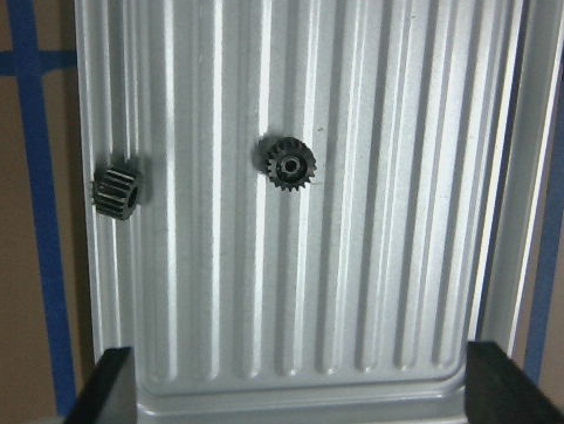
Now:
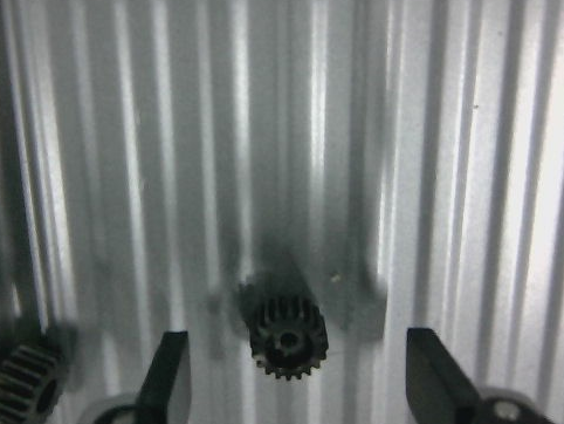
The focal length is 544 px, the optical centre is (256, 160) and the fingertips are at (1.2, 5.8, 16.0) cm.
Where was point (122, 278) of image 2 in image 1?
[182, 123]
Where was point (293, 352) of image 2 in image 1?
[293, 174]
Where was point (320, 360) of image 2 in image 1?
[310, 177]
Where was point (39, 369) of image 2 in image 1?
[128, 181]
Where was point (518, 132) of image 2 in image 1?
[439, 35]
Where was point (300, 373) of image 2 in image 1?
[298, 185]
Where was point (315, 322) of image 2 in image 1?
[308, 155]
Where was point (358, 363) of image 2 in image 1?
[334, 191]
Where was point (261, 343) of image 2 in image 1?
[274, 165]
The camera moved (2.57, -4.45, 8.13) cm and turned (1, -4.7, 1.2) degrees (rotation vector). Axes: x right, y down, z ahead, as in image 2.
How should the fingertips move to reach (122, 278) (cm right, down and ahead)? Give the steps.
Match in image 1: (182, 123)
Lens distortion: small
Without the rotation = (182, 123) rotated by (-1, 4.7, -1.2) degrees = (226, 134)
Parallax in y = 134 - 278 = -144 px
Pixels from centre = 134 - 160 = -26 px
Depth = (focal length * move down - pixels from centre * move ahead) / parallax = (544 * (-4.45) - (-26) * 8.13) / (-144) = (-2420.8 - (-211.38)) / (-144) = -2209.42 / (-144) = 15.3 cm
Right of the camera = (x - centre x) * depth / focal length = (122 - 256) * 15.3 / 544 = -3.8 cm
Down from the camera = (y - centre y) * depth / focal length = (278 - 160) * 15.3 / 544 = 3.3 cm
Offset = (right, down, depth) - fingertips = (-3.8, 3.3, 15.3) - (1.2, 5.8, 16.0) = (-5.0, -2.5, -0.7) cm
Between the fingers? no
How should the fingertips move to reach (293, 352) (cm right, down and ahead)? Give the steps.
Match in image 1: (293, 174)
Lens distortion: small
Without the rotation = (293, 174) rotated by (-1, 4.7, -1.2) degrees = (339, 182)
Parallax in y = 182 - 352 = -170 px
Pixels from centre = 182 - 160 = 22 px
Depth = (focal length * move down - pixels from centre * move ahead) / parallax = (544 * (-4.45) - 22 * 8.13) / (-170) = (-2420.8 - 178.86) / (-170) = -2599.66 / (-170) = 15.3 cm
Right of the camera = (x - centre x) * depth / focal length = (293 - 256) * 15.3 / 544 = 1.0 cm
Down from the camera = (y - centre y) * depth / focal length = (352 - 160) * 15.3 / 544 = 5.4 cm
Offset = (right, down, depth) - fingertips = (1.0, 5.4, 15.3) - (1.2, 5.8, 16.0) = (-0.2, -0.4, -0.7) cm
Between the fingers? yes
